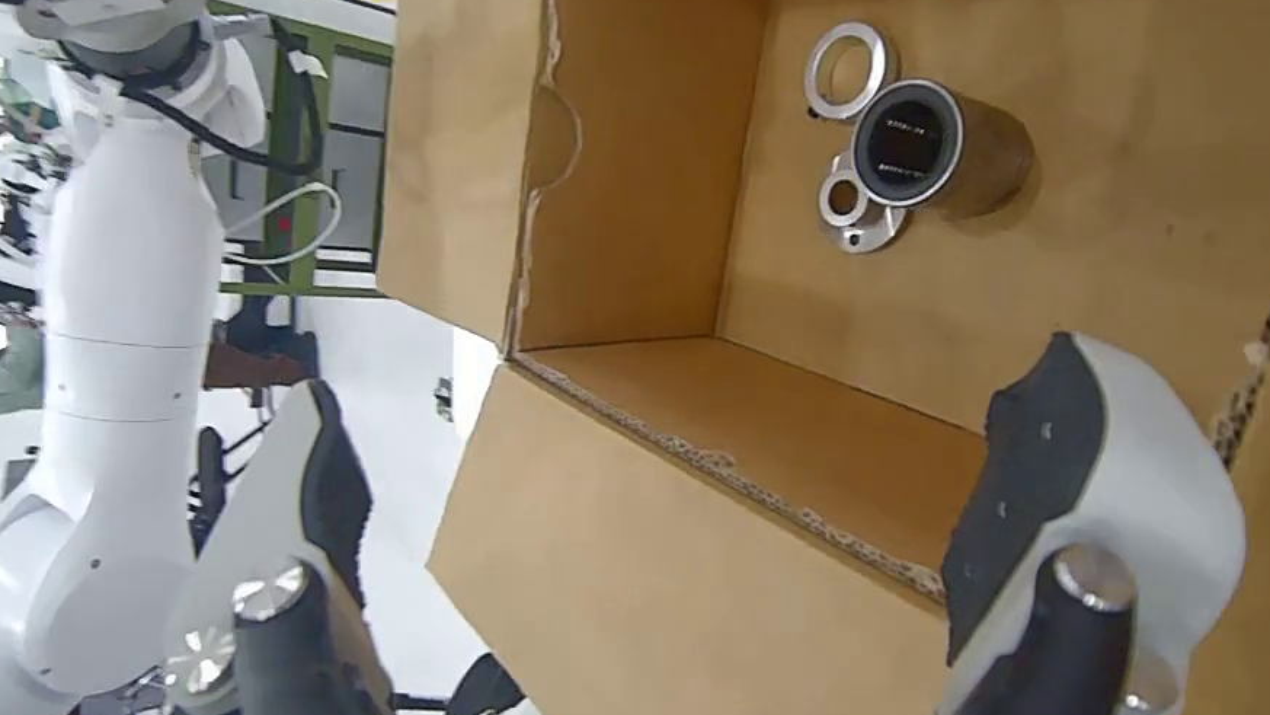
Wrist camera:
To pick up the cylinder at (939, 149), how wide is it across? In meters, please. 0.044 m
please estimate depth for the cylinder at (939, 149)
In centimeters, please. 27.8 cm
